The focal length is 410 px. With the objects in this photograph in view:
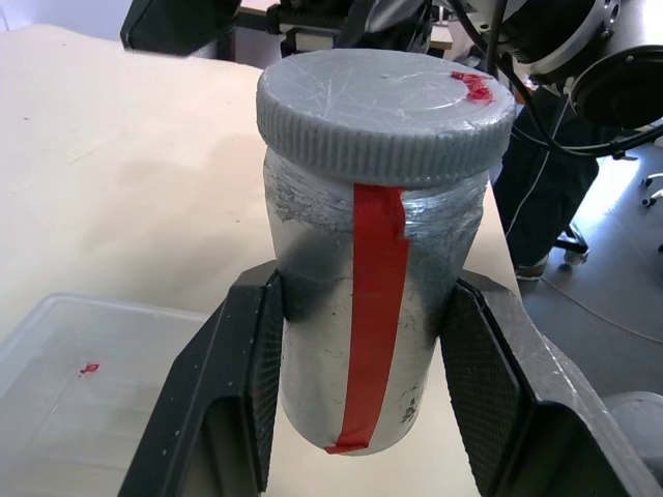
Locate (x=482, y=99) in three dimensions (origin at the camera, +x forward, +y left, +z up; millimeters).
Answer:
(71, -26, 26)

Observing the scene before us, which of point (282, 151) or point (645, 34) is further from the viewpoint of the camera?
point (645, 34)

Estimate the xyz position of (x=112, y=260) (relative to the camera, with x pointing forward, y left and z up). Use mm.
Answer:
(253, 136, -7)

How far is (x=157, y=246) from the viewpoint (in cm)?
26.9

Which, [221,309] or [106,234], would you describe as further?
[106,234]

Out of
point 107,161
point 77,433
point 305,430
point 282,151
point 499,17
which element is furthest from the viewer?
point 107,161

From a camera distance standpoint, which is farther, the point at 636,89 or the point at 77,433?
the point at 636,89

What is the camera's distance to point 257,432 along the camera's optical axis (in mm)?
63

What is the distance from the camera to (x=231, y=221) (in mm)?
301

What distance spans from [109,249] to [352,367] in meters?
0.231

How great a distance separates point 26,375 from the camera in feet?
0.591

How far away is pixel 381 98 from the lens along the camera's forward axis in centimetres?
7.0

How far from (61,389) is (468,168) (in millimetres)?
195

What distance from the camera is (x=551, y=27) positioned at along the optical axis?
0.775 ft

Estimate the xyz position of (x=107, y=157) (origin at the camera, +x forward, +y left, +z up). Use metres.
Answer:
(0.357, 0.197, 0.080)

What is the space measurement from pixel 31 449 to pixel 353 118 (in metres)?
0.182

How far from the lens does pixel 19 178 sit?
0.318m

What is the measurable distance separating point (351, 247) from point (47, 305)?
210mm

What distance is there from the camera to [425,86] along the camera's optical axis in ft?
0.250

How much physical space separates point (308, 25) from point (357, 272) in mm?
143

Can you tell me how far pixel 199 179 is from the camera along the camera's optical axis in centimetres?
34.3

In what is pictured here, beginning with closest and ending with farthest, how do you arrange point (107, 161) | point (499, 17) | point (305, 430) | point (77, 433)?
point (305, 430), point (77, 433), point (499, 17), point (107, 161)

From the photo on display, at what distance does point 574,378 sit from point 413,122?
0.045 metres
